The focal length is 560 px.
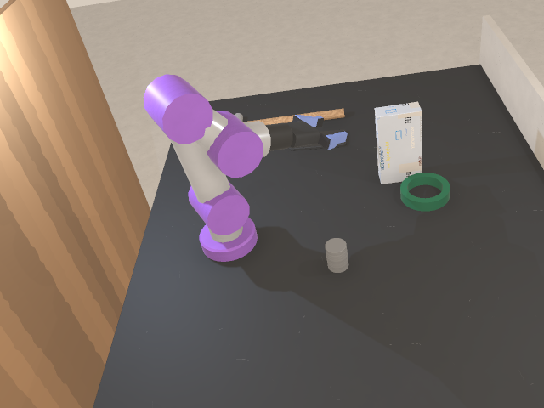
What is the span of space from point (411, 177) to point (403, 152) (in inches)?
2.43

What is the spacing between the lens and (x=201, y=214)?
1.112 m

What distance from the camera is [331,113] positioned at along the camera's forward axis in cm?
151.6

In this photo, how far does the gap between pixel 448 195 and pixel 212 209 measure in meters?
0.504

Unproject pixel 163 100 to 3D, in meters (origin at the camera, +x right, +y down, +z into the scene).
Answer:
(-0.182, -0.173, 0.944)

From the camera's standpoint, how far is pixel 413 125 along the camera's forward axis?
3.870ft

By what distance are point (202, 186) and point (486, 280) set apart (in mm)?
556

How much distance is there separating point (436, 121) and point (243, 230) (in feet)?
2.019

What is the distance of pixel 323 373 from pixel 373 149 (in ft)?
2.132

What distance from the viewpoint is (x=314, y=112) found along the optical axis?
152.8 cm

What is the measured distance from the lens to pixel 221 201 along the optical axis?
3.546ft

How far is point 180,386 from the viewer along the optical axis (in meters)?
0.955

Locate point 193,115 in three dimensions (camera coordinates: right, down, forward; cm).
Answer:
(-13.4, -15.2, 95.8)

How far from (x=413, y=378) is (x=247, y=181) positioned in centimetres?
65.8

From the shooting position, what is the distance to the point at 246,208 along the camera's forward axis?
1122 millimetres

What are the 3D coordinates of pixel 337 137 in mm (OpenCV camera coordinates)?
(134, -136, 1133)

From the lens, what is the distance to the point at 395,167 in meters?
1.250

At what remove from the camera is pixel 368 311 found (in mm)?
1007
